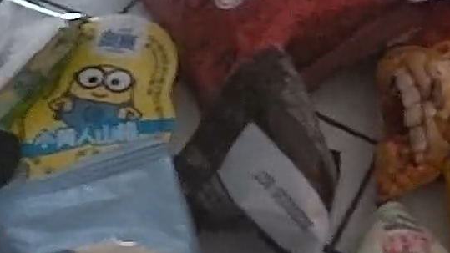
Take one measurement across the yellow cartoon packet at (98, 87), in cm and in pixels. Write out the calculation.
Physical size ≈ 5.4 cm
Edge pixels: (27, 108), (176, 65)
Size in the image = √((176 − 27)² + (108 − 65)²) = 155 px
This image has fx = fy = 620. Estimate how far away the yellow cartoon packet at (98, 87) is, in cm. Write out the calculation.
Distance from the camera = focal length × physical size ÷ size in the image = 620 × 5.4 ÷ 155 = 21.6 cm
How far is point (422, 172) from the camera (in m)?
0.184
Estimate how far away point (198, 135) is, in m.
0.182
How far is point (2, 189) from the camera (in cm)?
16.9
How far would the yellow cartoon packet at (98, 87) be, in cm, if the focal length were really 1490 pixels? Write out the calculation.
Distance from the camera = focal length × physical size ÷ size in the image = 1490 × 5.4 ÷ 155 = 51.9 cm
